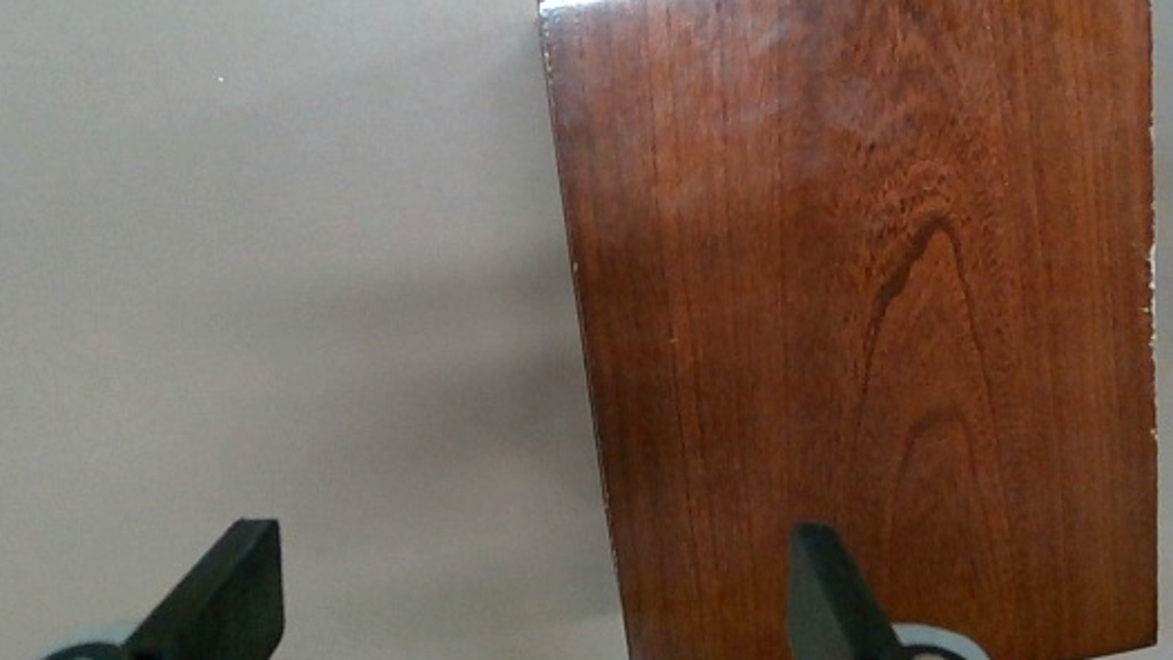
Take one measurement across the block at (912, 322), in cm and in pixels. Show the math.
Real size ≈ 25.3 cm
Endpoints: (588, 364), (1152, 291)
Size in the image = sqrt((1152 - 588)^2 + (364 - 291)^2) = 569 px
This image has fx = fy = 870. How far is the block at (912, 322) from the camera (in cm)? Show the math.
Depth = focal length * real size / size in the image = 870 * 25.3 / 569 = 38.7 cm
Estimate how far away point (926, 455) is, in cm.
38.7
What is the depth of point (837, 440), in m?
0.382
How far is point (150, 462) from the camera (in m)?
0.577
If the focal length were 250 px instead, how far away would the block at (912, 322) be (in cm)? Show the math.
Depth = focal length * real size / size in the image = 250 * 25.3 / 569 = 11.1 cm
